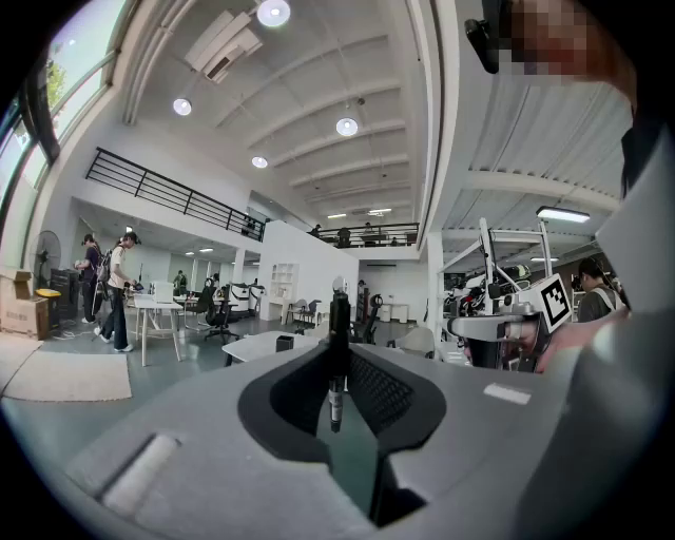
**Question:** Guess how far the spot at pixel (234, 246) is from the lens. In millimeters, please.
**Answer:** 5134

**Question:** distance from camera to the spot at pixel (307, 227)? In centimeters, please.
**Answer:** 972.5

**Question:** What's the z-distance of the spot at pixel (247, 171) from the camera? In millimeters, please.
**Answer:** 5328

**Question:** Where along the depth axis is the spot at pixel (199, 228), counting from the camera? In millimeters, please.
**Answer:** 3950

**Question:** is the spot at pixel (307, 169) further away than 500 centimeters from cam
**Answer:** Yes.

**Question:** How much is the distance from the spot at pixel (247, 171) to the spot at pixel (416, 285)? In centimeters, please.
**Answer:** 800.3

